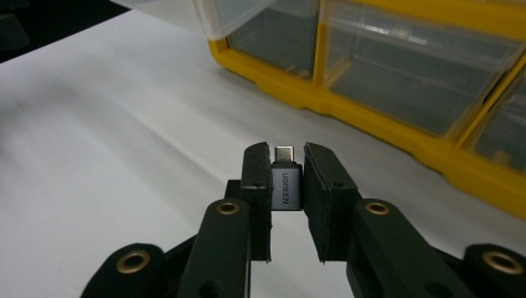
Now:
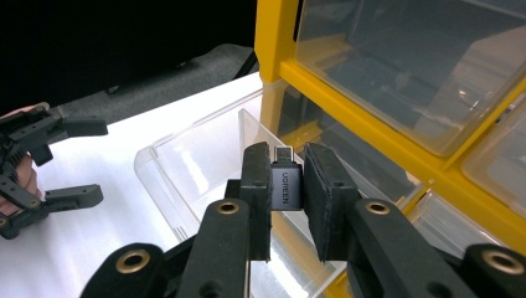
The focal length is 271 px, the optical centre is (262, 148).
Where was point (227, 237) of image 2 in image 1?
on the gripper
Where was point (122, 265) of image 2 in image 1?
on the gripper
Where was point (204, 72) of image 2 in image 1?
hidden
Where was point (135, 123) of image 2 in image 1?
[82, 37]
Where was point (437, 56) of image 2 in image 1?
out of view
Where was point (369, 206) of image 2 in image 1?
on the gripper
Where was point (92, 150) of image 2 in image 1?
[37, 64]
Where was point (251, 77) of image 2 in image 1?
out of view
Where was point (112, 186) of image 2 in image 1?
[64, 85]
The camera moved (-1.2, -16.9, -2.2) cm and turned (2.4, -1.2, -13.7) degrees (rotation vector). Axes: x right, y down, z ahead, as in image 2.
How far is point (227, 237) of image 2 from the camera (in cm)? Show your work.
In image 1: it moves with the camera, so can't triangulate
Estimated depth ~ 6.0 cm
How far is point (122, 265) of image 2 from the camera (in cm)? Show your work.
In image 1: it moves with the camera, so can't triangulate
Estimated depth ~ 5.5 cm
